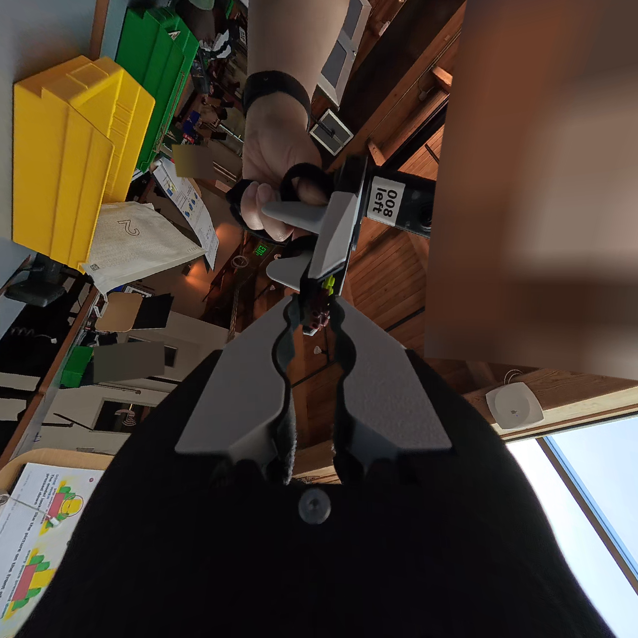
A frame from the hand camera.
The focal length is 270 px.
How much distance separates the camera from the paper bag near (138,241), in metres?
0.571m
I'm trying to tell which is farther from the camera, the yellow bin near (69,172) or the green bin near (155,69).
the green bin
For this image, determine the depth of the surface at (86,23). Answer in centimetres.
39.7cm
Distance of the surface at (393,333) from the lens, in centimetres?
317.7cm
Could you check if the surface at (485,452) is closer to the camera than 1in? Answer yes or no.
no
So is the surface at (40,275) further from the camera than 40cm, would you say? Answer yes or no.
yes
